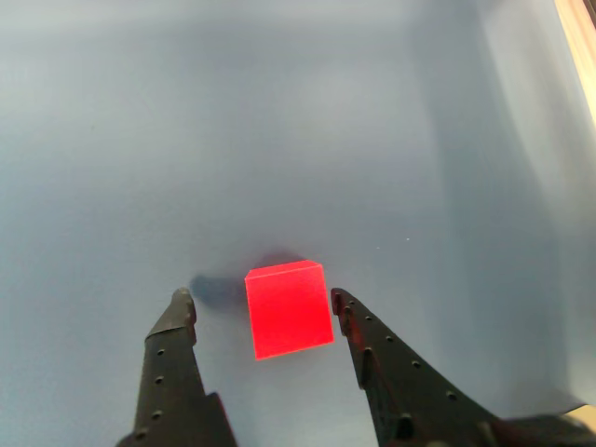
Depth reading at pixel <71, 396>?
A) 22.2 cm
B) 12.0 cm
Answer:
B
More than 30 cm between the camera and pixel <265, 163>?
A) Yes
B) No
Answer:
B
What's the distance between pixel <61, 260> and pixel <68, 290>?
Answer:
1.7 cm
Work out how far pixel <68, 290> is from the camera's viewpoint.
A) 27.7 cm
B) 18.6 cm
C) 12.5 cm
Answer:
C
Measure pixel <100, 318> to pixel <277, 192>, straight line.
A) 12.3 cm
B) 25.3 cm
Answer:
A
